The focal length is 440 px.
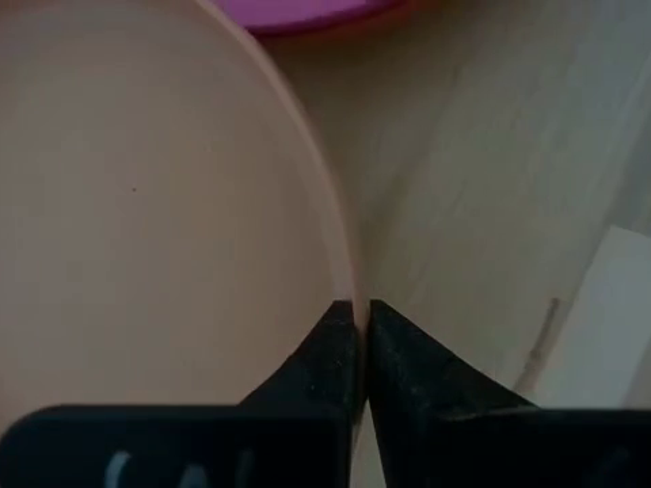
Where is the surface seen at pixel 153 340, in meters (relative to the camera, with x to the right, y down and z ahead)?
(-0.058, 0.033, 0.147)

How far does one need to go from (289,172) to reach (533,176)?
0.602ft

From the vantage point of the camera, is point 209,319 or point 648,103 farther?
point 648,103

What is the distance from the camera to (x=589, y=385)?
24.4 cm

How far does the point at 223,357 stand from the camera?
0.457 feet

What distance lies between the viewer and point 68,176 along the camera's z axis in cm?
14.7

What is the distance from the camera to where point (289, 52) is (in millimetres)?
299

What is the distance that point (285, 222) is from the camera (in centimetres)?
12.7

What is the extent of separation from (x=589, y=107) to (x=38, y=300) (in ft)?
0.924

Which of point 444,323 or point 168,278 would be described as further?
point 444,323

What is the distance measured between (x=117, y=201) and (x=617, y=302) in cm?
25.3

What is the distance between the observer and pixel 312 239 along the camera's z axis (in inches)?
4.89

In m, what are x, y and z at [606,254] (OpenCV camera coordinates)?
(0.155, 0.006, 0.241)

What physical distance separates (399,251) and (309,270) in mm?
159

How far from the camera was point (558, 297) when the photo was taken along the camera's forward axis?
24.9 centimetres

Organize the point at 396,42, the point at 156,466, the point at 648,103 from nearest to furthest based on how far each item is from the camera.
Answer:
the point at 156,466 < the point at 648,103 < the point at 396,42

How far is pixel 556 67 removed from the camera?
248mm
